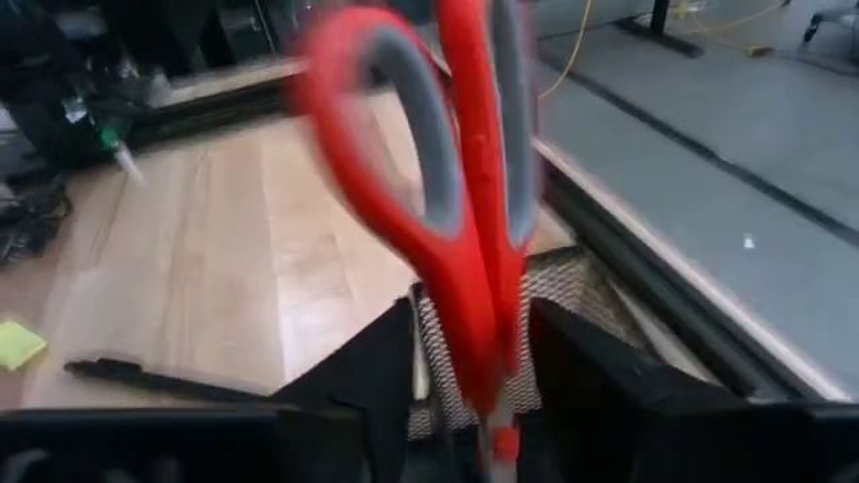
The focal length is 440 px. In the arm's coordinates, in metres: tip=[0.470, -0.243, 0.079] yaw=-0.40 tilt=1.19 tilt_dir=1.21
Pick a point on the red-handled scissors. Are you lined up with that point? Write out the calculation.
Red-handled scissors: pixel (457, 201)
Where the gripper would land if it went straight down: (480, 315)
Gap right in the picture ~ -0.004 m
Gap up in the picture ~ 0.002 m
Picture right, in the arm's axes = (cos(yaw), sin(yaw)) = (cos(-0.40), sin(-0.40)) = (0.921, -0.389)
Picture up, in the arm's axes = (-sin(yaw), cos(yaw)) = (0.389, 0.921)
Move = gap right * picture right + gap up * picture up = -0.004 * (0.921, -0.389) + 0.002 * (0.389, 0.921) = (-0.003, 0.003) m
New position = tip + move = (0.470, -0.243) + (-0.003, 0.003) = (0.467, -0.240) m
Distance to move = sqrt((-0.003)**2 + 0.003**2) = 0.004 m
Lined up (within 0.02 m)? 0.004 < 0.02, so yes
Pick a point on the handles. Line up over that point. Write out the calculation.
Handles: pixel (478, 356)
Where the gripper would land if it went straight down: (480, 315)
Gap right in the picture ~ -0.002 m
Gap up in the picture ~ -0.017 m
Picture right, in the arm's axes = (cos(yaw), sin(yaw)) = (cos(-0.40), sin(-0.40)) = (0.921, -0.389)
Picture up, in the arm's axes = (-sin(yaw), cos(yaw)) = (0.389, 0.921)
Move = gap right * picture right + gap up * picture up = -0.002 * (0.921, -0.389) + (-0.017) * (0.389, 0.921) = (-0.008, -0.015) m
New position = tip + move = (0.470, -0.243) + (-0.008, -0.015) = (0.462, -0.258) m
Distance to move = sqrt((-0.008)**2 + (-0.015)**2) = 0.017 m
Lined up already (within 0.02 m)? 0.017 < 0.02, so yes
